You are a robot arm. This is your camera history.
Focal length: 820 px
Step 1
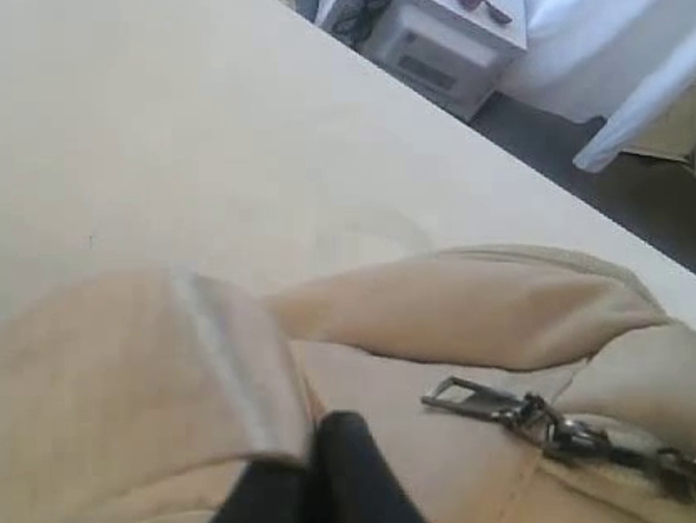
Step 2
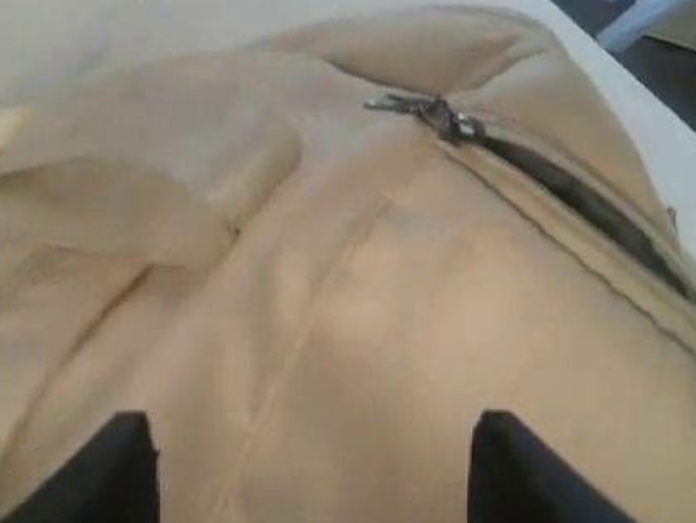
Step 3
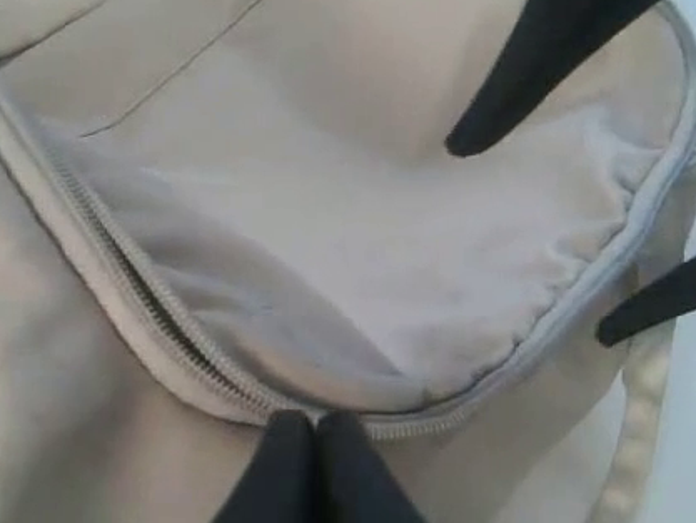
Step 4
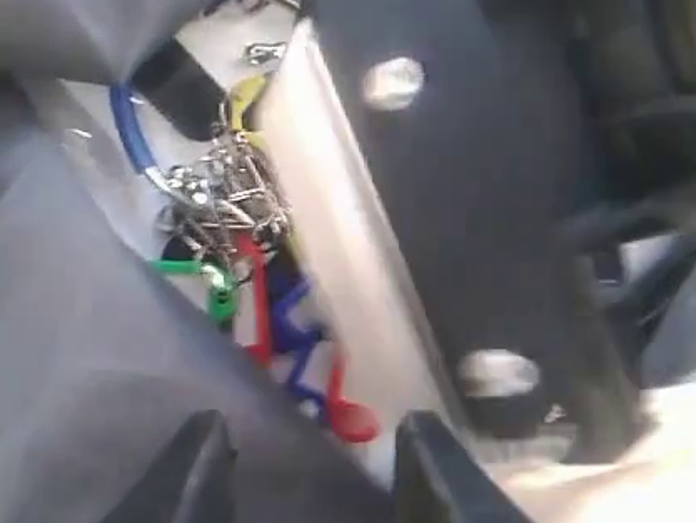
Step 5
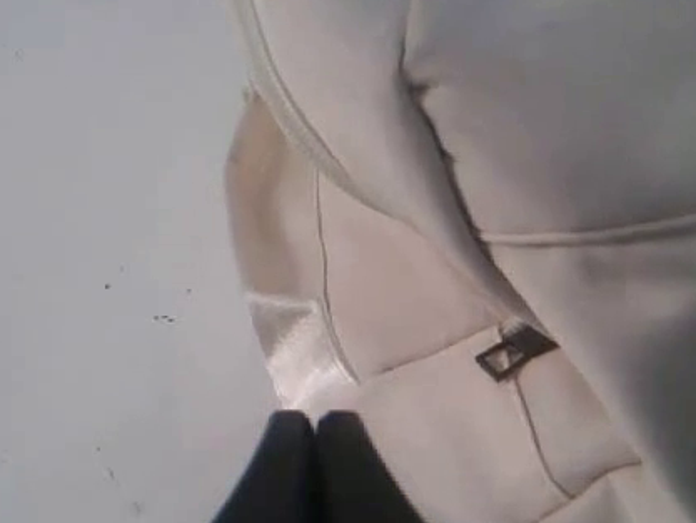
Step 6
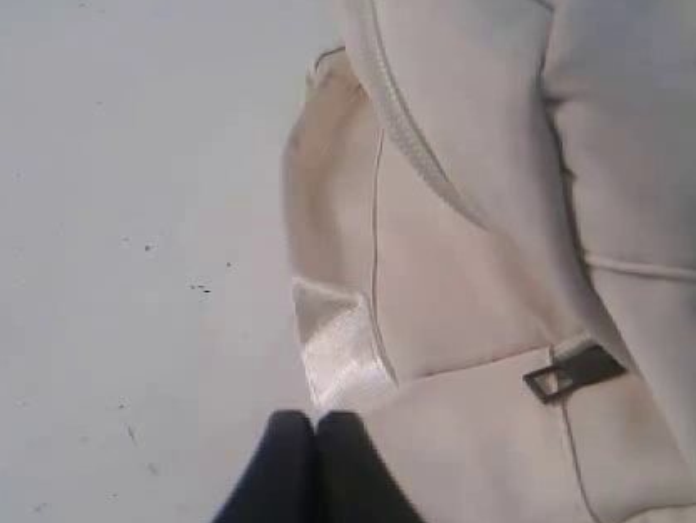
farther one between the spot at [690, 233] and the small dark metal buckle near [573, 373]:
The small dark metal buckle near [573, 373].
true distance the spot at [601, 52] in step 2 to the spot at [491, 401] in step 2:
47cm.
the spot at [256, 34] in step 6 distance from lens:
43cm.
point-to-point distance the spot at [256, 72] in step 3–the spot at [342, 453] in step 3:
31cm.
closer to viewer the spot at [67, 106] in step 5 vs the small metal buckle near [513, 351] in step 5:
The small metal buckle near [513, 351] in step 5.
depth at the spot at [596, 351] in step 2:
28cm.
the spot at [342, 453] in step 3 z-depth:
10cm.
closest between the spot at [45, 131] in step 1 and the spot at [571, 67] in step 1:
The spot at [45, 131] in step 1.
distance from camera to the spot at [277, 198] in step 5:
31cm.
